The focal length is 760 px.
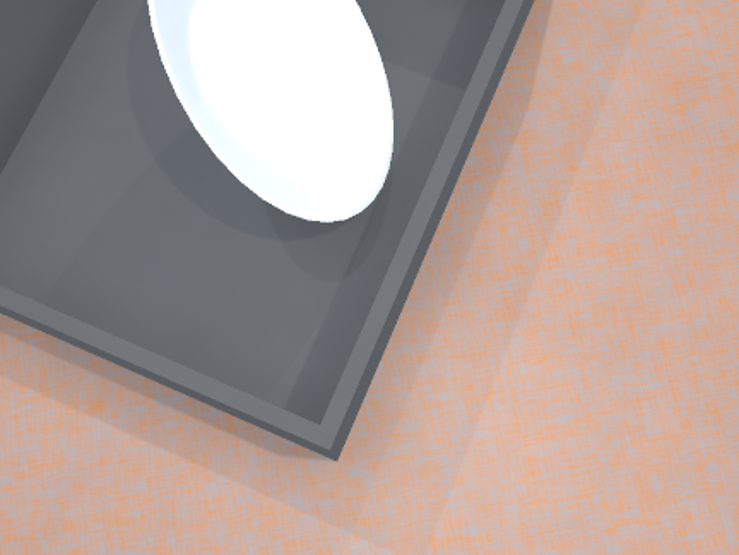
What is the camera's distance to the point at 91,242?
0.442m

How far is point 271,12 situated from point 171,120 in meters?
0.089

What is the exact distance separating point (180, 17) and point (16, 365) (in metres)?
0.213

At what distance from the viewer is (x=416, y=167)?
0.458 meters

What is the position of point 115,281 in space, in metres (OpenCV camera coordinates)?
(-0.147, 0.002, 0.436)

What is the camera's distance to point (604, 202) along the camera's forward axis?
457 millimetres

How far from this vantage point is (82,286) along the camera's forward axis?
0.435 metres

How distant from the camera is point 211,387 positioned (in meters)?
0.304

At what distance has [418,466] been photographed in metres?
0.413

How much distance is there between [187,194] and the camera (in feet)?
1.481

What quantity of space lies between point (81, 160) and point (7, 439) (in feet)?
0.553

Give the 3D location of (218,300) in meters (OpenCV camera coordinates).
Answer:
(-0.087, 0.013, 0.434)

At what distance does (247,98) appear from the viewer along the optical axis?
40.0 centimetres

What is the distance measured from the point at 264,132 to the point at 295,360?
0.125 meters
